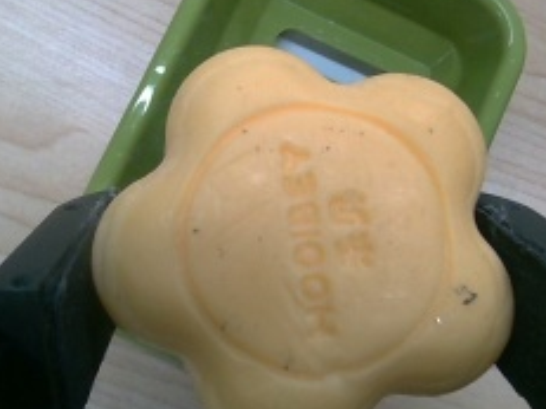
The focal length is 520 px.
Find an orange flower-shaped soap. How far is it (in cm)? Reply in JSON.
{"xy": [296, 263], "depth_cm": 6.5}
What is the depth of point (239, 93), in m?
0.068
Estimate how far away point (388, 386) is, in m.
0.069
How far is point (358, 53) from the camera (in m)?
0.163
